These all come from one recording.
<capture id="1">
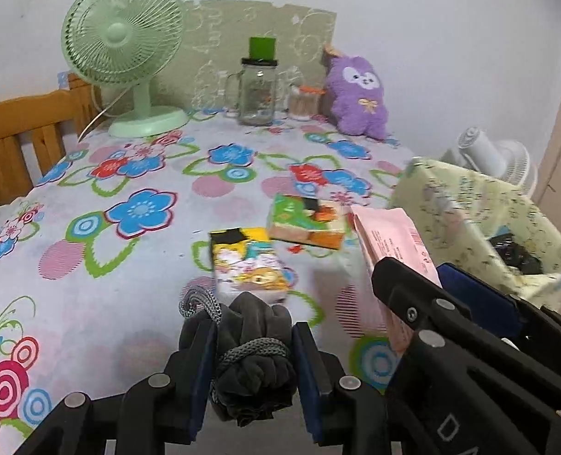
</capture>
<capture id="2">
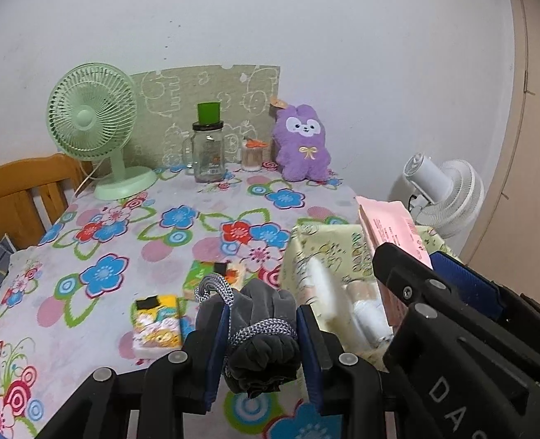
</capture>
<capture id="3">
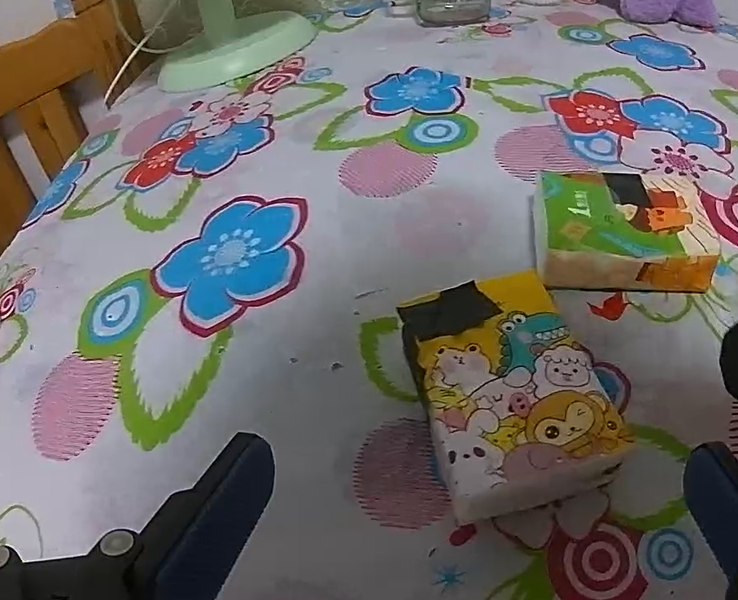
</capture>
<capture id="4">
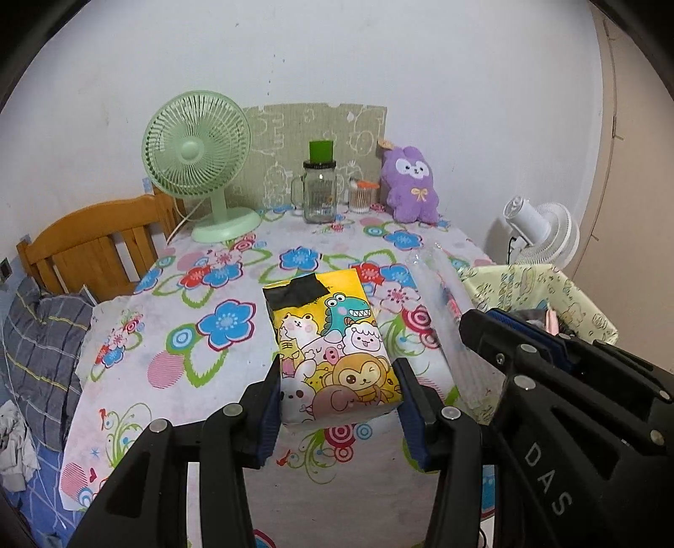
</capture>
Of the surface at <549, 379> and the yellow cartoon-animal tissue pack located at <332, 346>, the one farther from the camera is the yellow cartoon-animal tissue pack located at <332, 346>.
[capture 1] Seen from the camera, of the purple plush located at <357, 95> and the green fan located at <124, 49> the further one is the purple plush.
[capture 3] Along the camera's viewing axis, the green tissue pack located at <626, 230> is 7.0 in out.
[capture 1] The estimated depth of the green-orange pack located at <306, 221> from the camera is 10.8 in.
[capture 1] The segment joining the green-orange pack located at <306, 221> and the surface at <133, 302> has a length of 6.8 in.
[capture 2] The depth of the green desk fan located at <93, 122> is 15.1 in.
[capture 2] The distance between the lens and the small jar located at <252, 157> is 25.6 in.
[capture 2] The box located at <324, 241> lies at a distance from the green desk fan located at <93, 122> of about 18.6 in.
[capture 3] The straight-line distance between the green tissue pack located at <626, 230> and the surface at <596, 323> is 1.6 in.
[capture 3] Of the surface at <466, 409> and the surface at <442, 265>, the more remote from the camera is the surface at <442, 265>.
